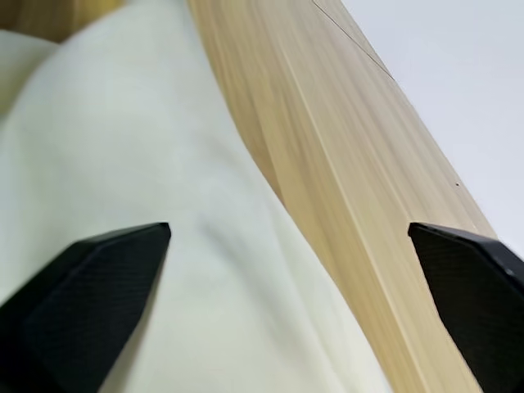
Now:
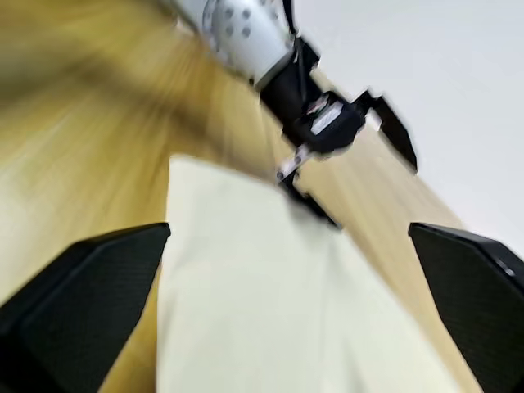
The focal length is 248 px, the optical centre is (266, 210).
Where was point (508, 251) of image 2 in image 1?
on the gripper
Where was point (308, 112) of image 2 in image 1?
out of view
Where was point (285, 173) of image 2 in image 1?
moved
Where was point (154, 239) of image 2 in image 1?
on the gripper
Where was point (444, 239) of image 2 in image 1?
on the gripper
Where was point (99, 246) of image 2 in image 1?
on the gripper
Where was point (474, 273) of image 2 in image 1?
on the gripper
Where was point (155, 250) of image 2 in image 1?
on the gripper
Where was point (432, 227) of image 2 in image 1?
on the gripper
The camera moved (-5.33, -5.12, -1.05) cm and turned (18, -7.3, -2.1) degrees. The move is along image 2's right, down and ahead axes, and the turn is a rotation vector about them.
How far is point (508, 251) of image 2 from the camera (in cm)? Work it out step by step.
Same point in image 1: it moves with the camera, so can't triangulate
Depth by eye: about 6.3 cm
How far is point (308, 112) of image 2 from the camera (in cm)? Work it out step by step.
Same point in image 1: out of view, so can't triangulate
Depth by eye: about 23.1 cm
